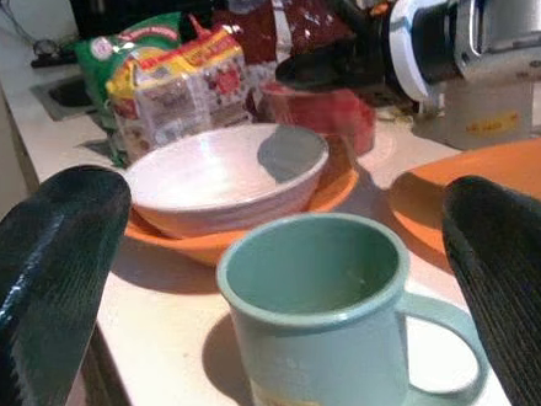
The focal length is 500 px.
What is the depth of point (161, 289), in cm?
36.9
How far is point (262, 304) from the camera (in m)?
0.25
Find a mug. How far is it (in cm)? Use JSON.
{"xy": [330, 337], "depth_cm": 19.9}
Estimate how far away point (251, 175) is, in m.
0.45
